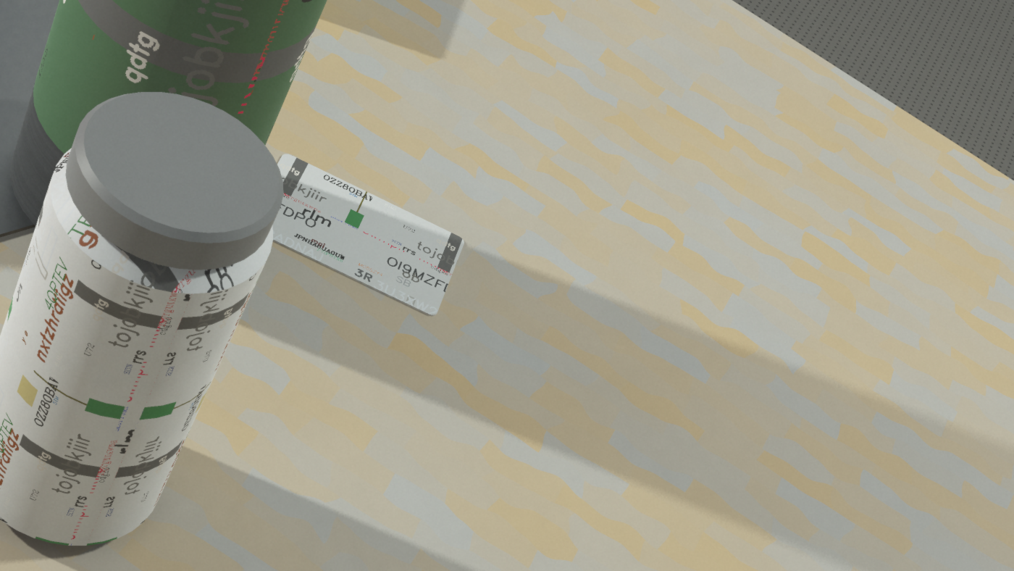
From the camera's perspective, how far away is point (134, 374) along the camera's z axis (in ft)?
1.722

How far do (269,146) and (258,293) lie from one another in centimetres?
8.9

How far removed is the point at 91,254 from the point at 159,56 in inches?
5.16

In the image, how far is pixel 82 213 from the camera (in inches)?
19.62

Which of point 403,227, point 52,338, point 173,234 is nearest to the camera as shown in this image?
point 173,234

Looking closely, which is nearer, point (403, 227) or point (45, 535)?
point (45, 535)

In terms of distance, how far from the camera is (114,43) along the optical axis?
2.013ft

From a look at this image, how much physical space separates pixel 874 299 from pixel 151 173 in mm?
460

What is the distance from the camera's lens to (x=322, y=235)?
739mm

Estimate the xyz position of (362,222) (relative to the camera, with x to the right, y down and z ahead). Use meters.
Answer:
(-0.061, -0.027, 0.755)

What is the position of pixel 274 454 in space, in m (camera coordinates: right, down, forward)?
(-0.084, 0.061, 0.649)

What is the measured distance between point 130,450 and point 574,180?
335mm

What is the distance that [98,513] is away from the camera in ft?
1.874

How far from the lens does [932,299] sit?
0.887 m

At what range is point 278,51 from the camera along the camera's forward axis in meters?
0.624

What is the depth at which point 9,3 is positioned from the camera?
758 millimetres

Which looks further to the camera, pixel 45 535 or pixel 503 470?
pixel 503 470
